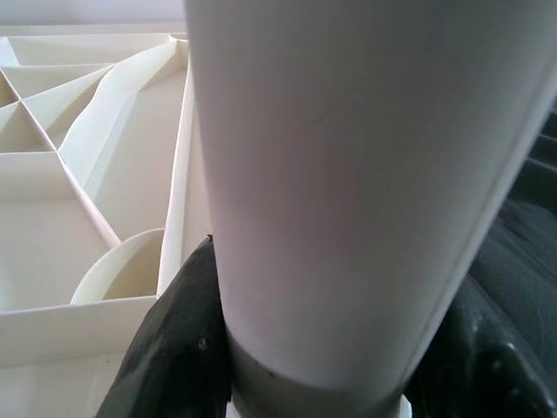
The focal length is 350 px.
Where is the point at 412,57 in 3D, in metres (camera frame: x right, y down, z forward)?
(0.016, -0.018, 0.043)

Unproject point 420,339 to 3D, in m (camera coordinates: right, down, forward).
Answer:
(0.023, 0.022, 0.057)

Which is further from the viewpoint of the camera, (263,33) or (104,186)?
(104,186)

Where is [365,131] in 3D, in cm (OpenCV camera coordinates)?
(1.2, -1.0, 4.7)

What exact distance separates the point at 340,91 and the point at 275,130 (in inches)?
0.42

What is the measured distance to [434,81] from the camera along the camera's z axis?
44 mm

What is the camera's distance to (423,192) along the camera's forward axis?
5.1cm

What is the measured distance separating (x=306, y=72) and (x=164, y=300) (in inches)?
1.80

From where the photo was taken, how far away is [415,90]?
0.145ft

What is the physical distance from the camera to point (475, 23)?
40 mm

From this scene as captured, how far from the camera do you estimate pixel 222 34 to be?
0.048m

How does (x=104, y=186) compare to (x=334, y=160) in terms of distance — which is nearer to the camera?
(x=334, y=160)

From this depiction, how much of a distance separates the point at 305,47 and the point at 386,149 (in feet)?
0.056

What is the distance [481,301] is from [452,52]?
4.2 centimetres

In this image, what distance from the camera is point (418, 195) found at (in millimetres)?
51

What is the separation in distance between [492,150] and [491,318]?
2.8 centimetres

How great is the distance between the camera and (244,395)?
65 millimetres

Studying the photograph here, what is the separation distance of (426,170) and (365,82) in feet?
0.049

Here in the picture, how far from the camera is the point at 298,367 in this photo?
0.056 m

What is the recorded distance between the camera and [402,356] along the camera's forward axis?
56mm

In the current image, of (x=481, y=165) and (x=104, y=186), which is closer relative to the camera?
(x=481, y=165)
